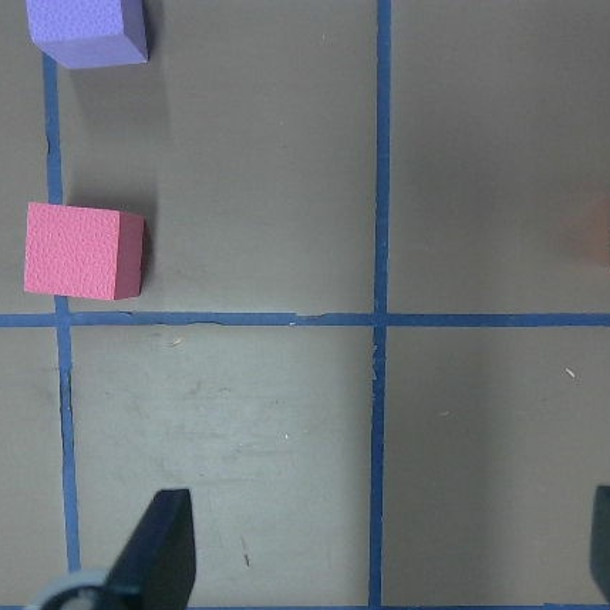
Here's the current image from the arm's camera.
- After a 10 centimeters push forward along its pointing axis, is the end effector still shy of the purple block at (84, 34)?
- Yes.
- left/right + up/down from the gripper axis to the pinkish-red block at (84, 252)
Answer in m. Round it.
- 0.19 meters to the left, then 0.04 meters up.
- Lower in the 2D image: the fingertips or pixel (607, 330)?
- The fingertips.
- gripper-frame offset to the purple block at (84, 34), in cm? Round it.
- 18 centimeters to the left, then 17 centimeters up, then 29 centimeters forward.
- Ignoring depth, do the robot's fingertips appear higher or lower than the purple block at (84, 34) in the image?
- Lower.
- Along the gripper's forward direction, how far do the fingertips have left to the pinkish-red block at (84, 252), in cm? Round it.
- 29 centimeters.
